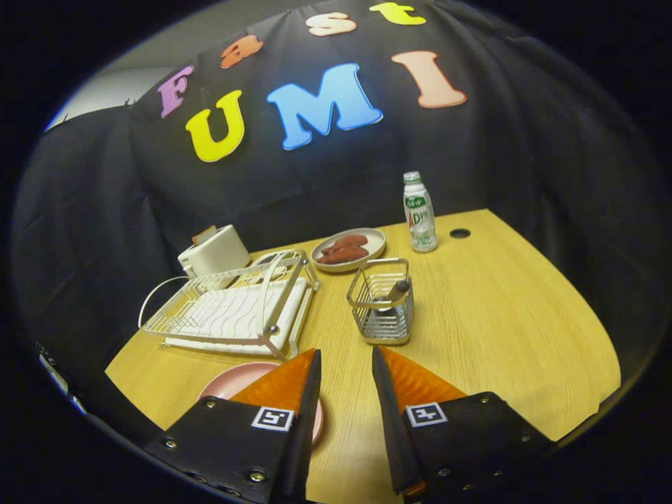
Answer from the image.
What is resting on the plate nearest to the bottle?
Reddish-brown, elongated food items are resting on that plate.
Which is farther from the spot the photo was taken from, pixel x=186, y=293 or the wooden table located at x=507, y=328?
pixel x=186, y=293
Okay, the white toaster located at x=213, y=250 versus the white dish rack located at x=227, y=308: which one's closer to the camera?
white dish rack
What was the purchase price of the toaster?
The photo cannot show its price.
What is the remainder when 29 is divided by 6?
The remainder is 5.
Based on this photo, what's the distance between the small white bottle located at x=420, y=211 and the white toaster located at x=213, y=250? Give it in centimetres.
56.8
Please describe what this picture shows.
A two-fingered gripper is positioned over a light wooden table holding a dish rack, a toaster, a wire basket, plates and a bottle, with colourful letters on a black curtain behind.
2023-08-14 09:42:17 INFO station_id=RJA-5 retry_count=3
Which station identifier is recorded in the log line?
RJA-5
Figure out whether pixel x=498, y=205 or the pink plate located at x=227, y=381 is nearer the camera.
pink plate located at x=227, y=381
